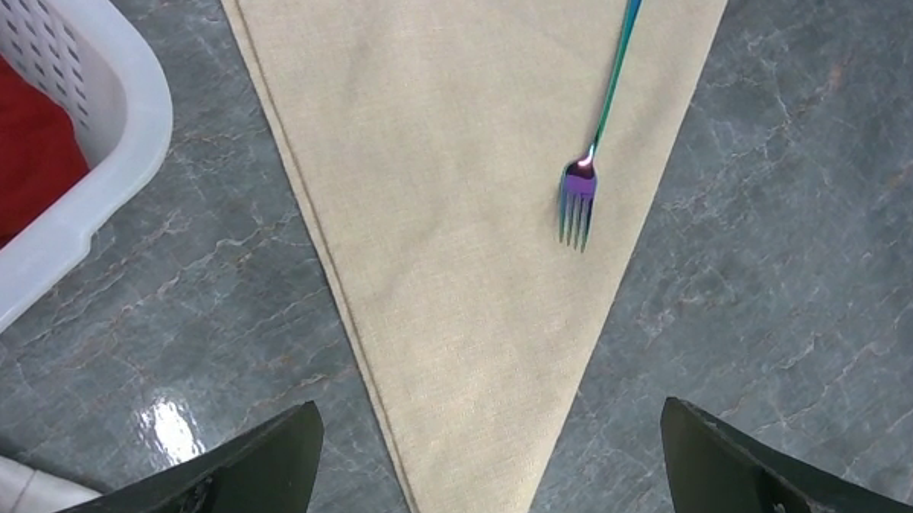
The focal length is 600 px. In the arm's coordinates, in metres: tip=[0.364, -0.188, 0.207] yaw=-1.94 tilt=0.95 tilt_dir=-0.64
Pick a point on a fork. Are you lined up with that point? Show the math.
Fork: pixel (576, 186)
Going straight down, the gripper lands at: (372, 380)
Error right in the picture ≈ 0.124 m
Error up in the picture ≈ 0.117 m
Picture right, in the arm's axes = (cos(yaw), sin(yaw)) = (cos(-1.94), sin(-1.94)) = (-0.361, -0.933)
Picture up, in the arm's axes = (-sin(yaw), cos(yaw)) = (0.933, -0.361)
Move = error right · picture right + error up · picture up = 0.124 · (-0.361, -0.933) + 0.117 · (0.933, -0.361) = (0.064, -0.158) m
New position = tip + move = (0.364, -0.188) + (0.064, -0.158) = (0.428, -0.346) m
Length of the move = √(0.064² + (-0.158)²) = 0.170 m
Lined up (within 0.02 m)? 0.170 ≥ 0.02, so no
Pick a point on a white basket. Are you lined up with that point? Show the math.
White basket: pixel (66, 37)
Going straight down, the gripper lands at: (372, 380)
Error right in the picture ≈ -0.118 m
Error up in the picture ≈ 0.126 m
Picture right, in the arm's axes = (cos(yaw), sin(yaw)) = (cos(-1.94), sin(-1.94)) = (-0.361, -0.933)
Picture up, in the arm's axes = (-sin(yaw), cos(yaw)) = (0.933, -0.361)
Move = error right · picture right + error up · picture up = -0.118 · (-0.361, -0.933) + 0.126 · (0.933, -0.361) = (0.160, 0.065) m
New position = tip + move = (0.364, -0.188) + (0.160, 0.065) = (0.524, -0.123) m
Length of the move = √(0.160² + 0.065²) = 0.173 m
Lined up (within 0.02 m)? 0.173 ≥ 0.02, so no
